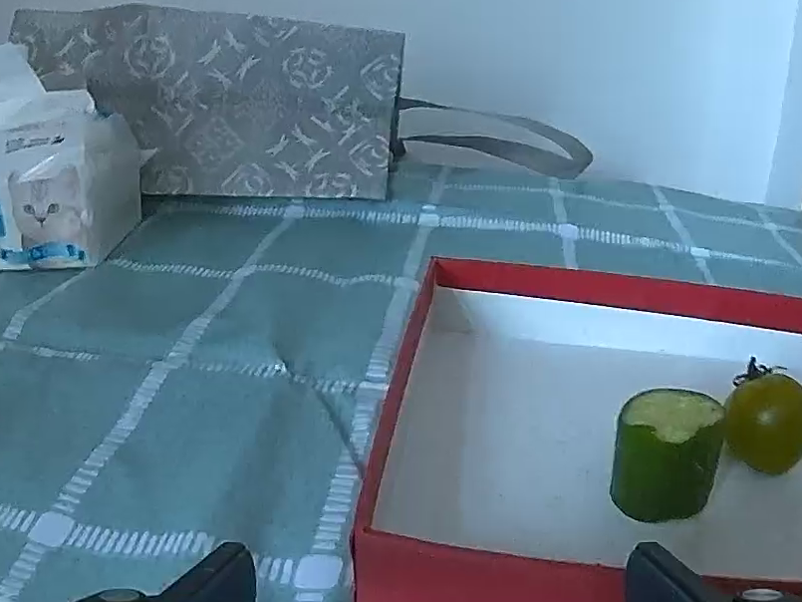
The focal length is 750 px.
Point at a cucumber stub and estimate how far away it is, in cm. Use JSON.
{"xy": [664, 455], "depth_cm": 21.2}
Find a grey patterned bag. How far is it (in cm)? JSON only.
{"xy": [259, 111], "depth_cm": 47.1}
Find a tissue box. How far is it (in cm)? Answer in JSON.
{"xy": [15, 200], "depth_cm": 35.2}
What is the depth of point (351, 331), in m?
0.337
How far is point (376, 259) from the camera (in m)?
0.416
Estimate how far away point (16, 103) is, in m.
0.346
